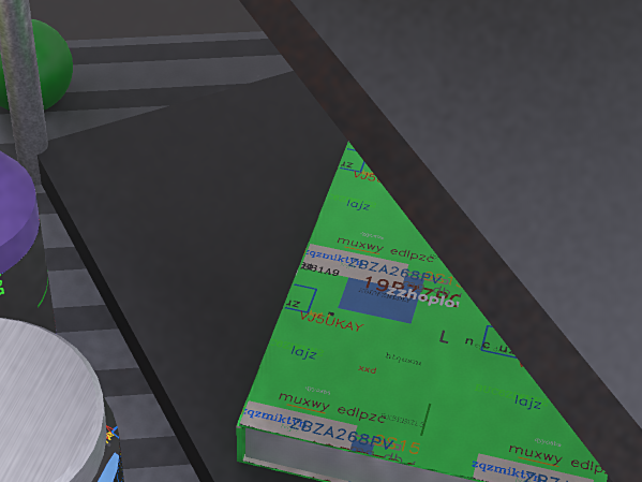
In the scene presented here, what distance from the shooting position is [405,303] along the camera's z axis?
21.13 inches

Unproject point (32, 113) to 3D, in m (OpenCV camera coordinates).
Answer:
(-0.120, -0.053, 0.606)

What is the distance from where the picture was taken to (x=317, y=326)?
1.730 feet

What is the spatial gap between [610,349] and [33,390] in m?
0.22

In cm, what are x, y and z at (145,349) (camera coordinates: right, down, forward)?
(-6.6, 4.1, 54.5)

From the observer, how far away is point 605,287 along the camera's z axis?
0.812 ft

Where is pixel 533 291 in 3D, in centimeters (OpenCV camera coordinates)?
(3.6, 0.9, 24.6)

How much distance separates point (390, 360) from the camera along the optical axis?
51.7cm

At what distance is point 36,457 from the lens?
40.0 cm

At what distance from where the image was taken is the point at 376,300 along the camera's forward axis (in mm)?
538

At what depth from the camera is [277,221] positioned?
597 mm

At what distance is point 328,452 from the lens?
0.49 m

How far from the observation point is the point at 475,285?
0.869ft

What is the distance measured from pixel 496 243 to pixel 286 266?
327 millimetres

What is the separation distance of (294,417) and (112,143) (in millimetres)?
186
